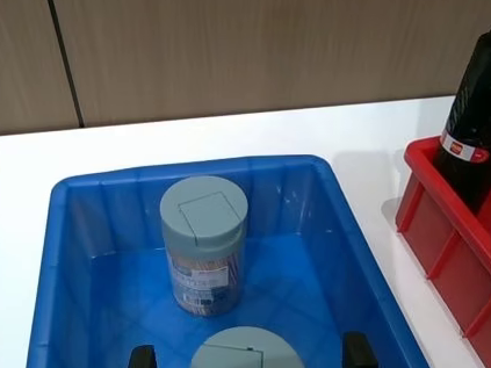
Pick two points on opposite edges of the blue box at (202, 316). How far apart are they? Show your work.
Physical size ≈ 17.2 cm
Edge pixels: (32, 335), (393, 296)
Size in the image = sqrt((393 - 32)^2 + (335 - 296)^2) = 363 px
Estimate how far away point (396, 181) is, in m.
0.40
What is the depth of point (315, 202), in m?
0.31
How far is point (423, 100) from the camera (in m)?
0.50
